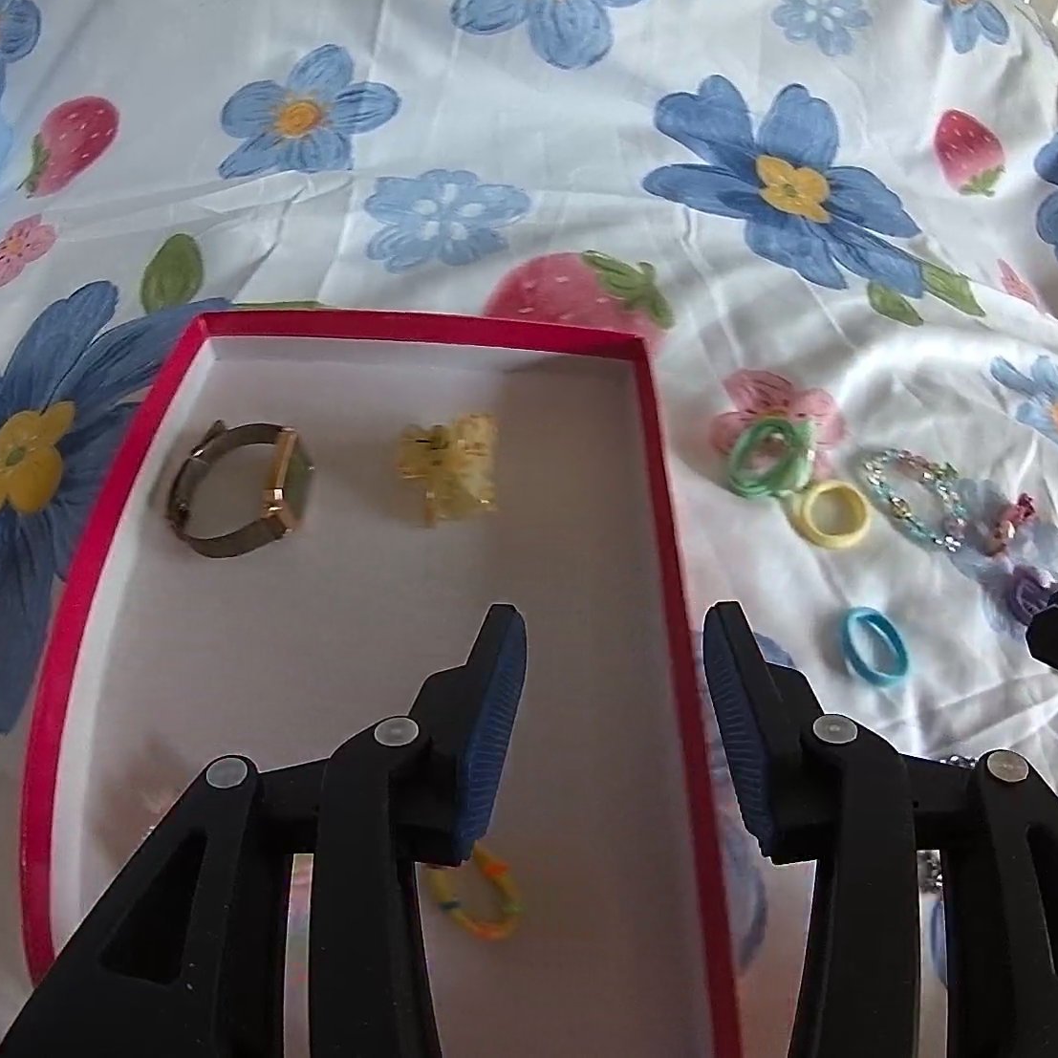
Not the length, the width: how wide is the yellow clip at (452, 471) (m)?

Approximately 0.034m.

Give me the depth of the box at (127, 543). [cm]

Approximately 16.7cm.

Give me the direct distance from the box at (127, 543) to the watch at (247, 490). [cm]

Approximately 5.7cm.

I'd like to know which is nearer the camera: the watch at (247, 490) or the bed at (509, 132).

The watch.

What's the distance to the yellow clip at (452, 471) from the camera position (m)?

Approximately 0.203m.

